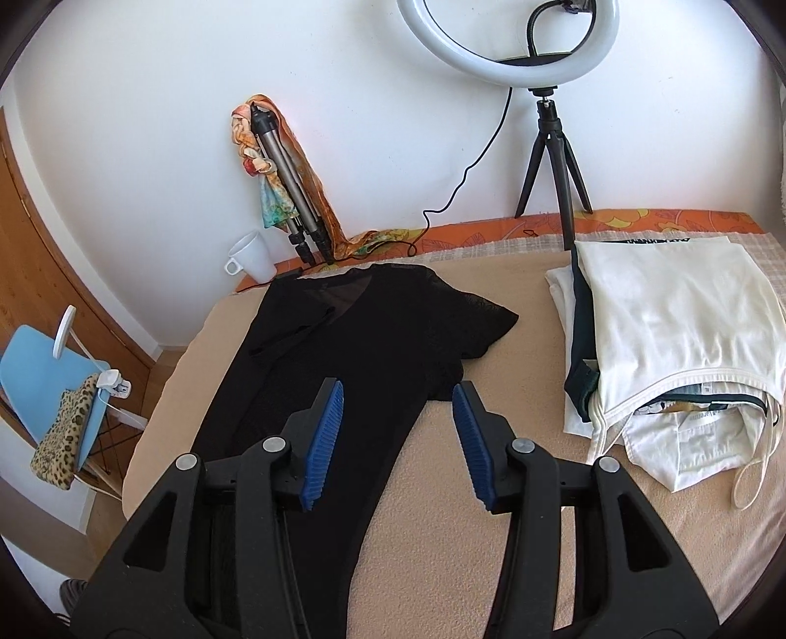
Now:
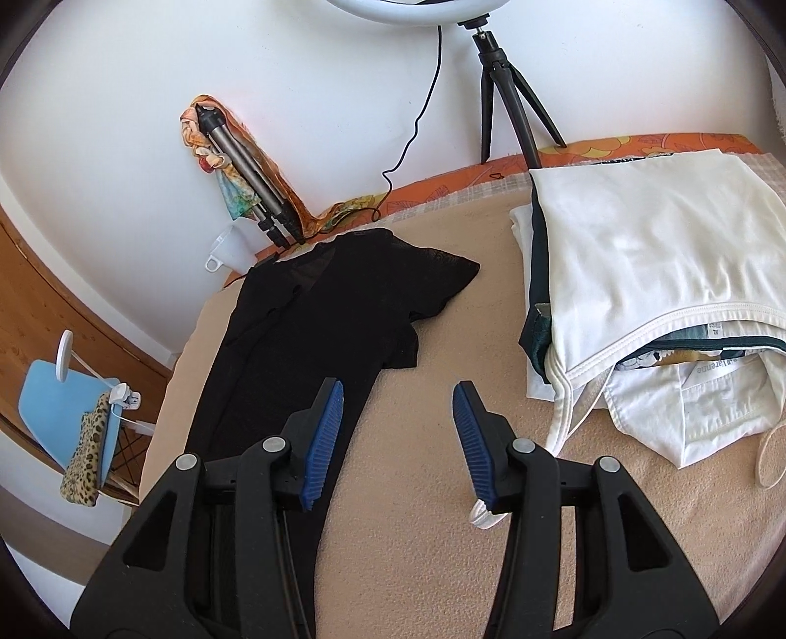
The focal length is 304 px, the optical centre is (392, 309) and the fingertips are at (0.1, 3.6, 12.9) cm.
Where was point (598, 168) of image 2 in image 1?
[630, 247]
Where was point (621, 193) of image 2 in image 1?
[646, 273]
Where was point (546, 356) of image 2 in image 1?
[590, 401]
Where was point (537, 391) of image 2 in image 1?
[574, 427]
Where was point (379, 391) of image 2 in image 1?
[424, 419]
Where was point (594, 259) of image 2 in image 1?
[629, 329]
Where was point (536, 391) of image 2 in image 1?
[573, 427]
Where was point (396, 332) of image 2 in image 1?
[440, 367]
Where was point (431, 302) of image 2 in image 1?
[474, 344]
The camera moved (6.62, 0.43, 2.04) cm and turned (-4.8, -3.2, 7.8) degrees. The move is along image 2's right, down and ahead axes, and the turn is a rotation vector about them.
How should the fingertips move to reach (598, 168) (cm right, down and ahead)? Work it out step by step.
Match in image 1: (630, 247)
Lens distortion: too large to triangulate
Depth: about 18.6 cm
Right of the camera: about 16.8 cm
Down from the camera: about -11.5 cm
Offset = (right, down, depth) - fingertips = (16.8, -11.5, 18.6) - (0.1, 3.6, 12.9) = (16.7, -15.1, 5.7) cm
Between the fingers? no
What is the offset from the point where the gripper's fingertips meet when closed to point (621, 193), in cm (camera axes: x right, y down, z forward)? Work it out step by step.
Match in image 1: (646, 273)
Lens distortion: too large to triangulate
Depth: about 15.9 cm
Right of the camera: about 16.3 cm
Down from the camera: about -8.3 cm
Offset = (right, down, depth) - fingertips = (16.3, -8.3, 15.9) - (0.1, 3.6, 12.9) = (16.2, -11.9, 3.0) cm
Between the fingers? no
